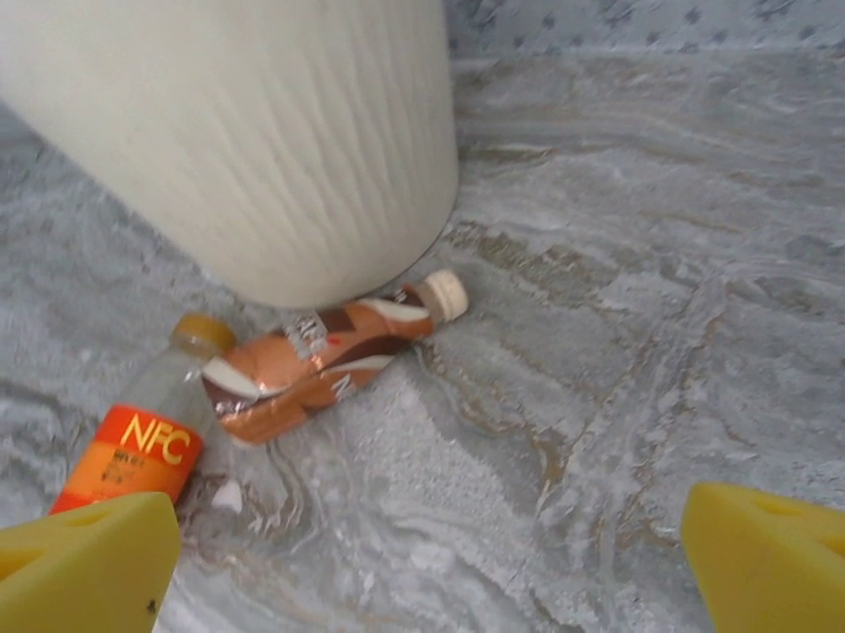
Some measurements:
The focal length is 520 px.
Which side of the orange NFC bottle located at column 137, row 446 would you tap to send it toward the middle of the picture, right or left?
left

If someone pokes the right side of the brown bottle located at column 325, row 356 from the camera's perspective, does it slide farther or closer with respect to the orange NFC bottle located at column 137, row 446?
closer

